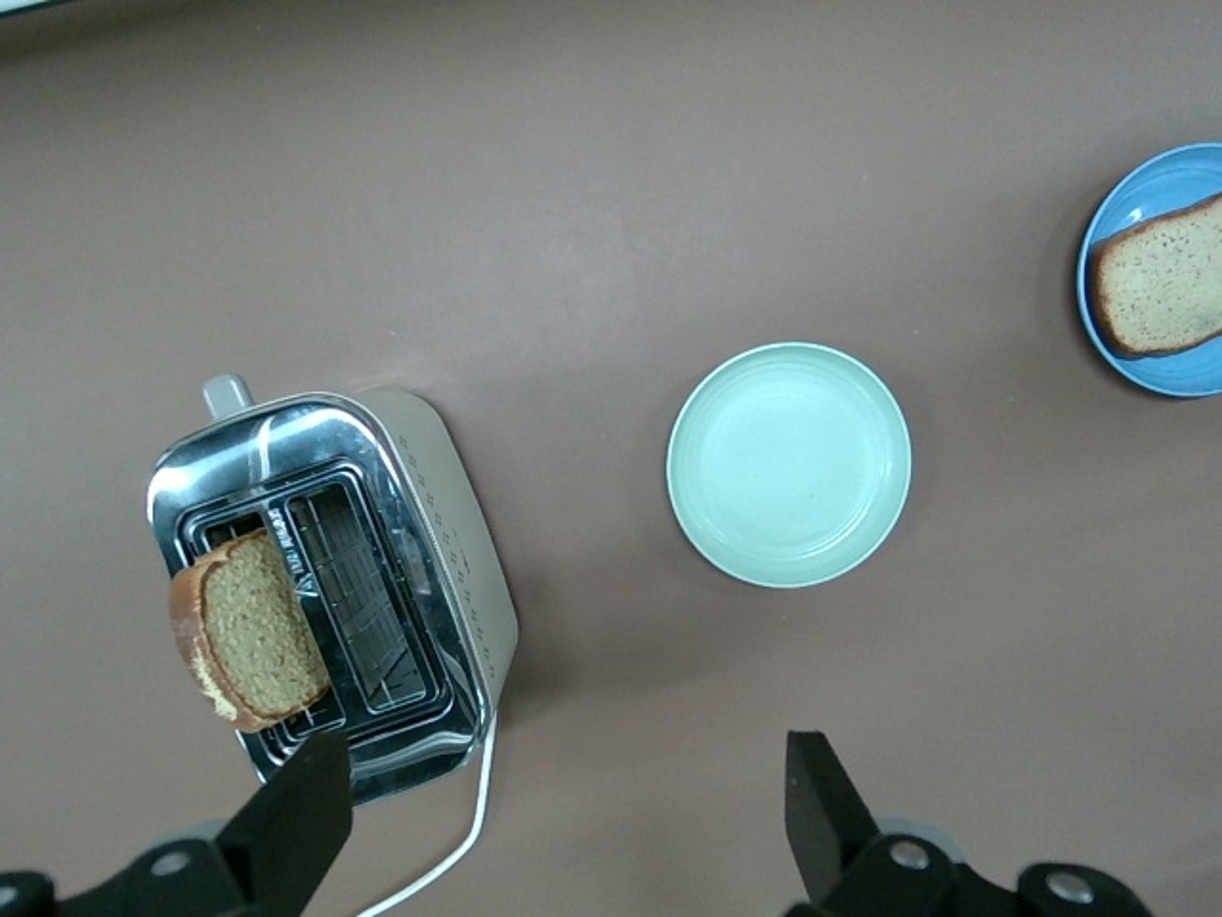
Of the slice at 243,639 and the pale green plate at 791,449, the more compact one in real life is the slice.
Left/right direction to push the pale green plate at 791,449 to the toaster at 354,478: left.
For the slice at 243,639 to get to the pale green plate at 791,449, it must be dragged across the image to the right.
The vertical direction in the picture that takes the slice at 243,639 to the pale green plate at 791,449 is up.
